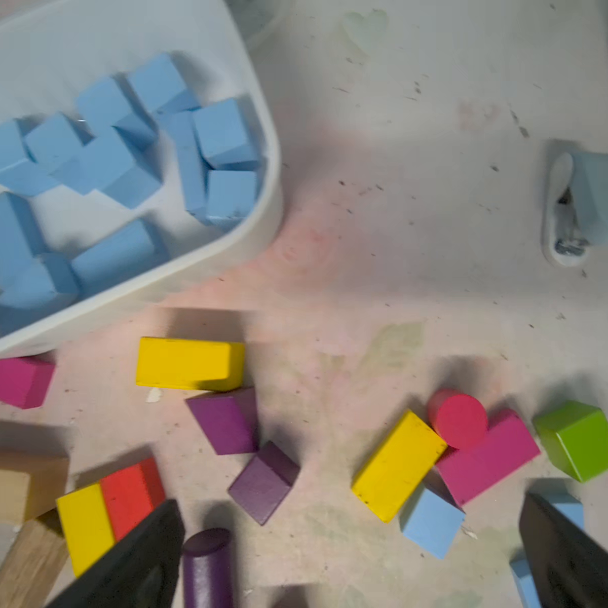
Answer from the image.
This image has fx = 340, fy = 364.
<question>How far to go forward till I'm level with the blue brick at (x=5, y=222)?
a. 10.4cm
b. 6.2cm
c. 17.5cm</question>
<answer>c. 17.5cm</answer>
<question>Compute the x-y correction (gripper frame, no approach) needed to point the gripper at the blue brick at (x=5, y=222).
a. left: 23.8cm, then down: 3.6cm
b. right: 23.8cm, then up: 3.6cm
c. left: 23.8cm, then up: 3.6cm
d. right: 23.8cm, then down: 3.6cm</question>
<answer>c. left: 23.8cm, then up: 3.6cm</answer>
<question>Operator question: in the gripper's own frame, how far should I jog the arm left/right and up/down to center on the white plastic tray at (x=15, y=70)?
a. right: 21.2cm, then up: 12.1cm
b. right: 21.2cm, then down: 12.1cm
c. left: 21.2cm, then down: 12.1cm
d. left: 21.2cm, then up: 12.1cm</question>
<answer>d. left: 21.2cm, then up: 12.1cm</answer>
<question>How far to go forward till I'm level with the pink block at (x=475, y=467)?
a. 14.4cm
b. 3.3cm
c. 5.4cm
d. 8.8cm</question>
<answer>d. 8.8cm</answer>
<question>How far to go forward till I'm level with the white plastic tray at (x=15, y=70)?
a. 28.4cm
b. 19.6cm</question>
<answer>b. 19.6cm</answer>
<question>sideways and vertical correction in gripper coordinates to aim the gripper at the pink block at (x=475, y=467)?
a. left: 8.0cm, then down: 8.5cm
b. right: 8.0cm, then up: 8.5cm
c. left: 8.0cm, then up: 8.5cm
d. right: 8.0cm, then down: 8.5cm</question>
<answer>d. right: 8.0cm, then down: 8.5cm</answer>
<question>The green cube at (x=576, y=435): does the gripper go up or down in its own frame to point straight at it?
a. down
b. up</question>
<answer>a. down</answer>
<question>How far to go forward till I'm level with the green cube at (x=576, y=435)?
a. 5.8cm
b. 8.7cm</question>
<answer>b. 8.7cm</answer>
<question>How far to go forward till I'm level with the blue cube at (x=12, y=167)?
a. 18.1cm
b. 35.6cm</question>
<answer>a. 18.1cm</answer>
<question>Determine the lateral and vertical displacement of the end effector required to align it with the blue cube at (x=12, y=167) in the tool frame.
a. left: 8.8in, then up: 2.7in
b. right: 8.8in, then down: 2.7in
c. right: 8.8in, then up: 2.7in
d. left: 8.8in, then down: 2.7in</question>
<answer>a. left: 8.8in, then up: 2.7in</answer>
